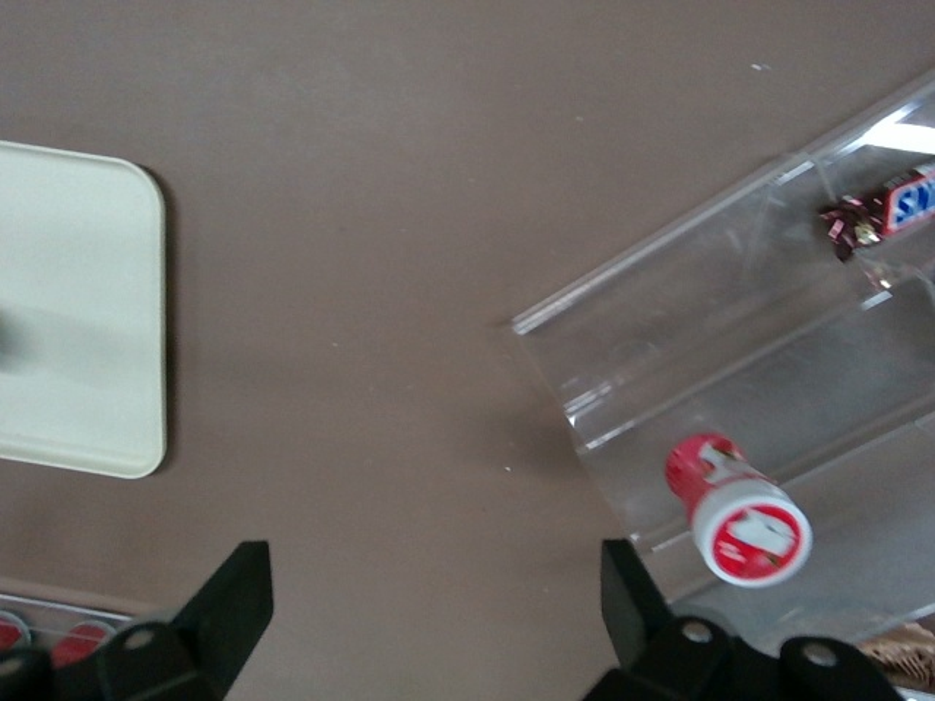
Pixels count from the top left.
Work out how far left or right the red-lidded bottle at 737,513 is from the claw. [centimetres]
=> right 14.1 cm
gripper pushed 22 cm where it points... still short of the red-lidded bottle at 737,513? True or false?
=> false
